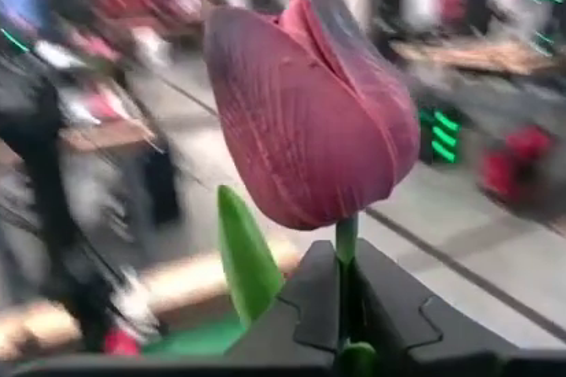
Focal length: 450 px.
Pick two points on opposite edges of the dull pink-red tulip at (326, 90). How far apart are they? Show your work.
Actual size ≈ 3.9 cm
Edges: (225, 139), (386, 62)
Apparent size = √((386 − 225)² + (139 − 62)²) = 178 px
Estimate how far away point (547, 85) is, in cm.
327.7
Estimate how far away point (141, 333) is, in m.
0.69
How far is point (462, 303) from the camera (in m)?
2.03
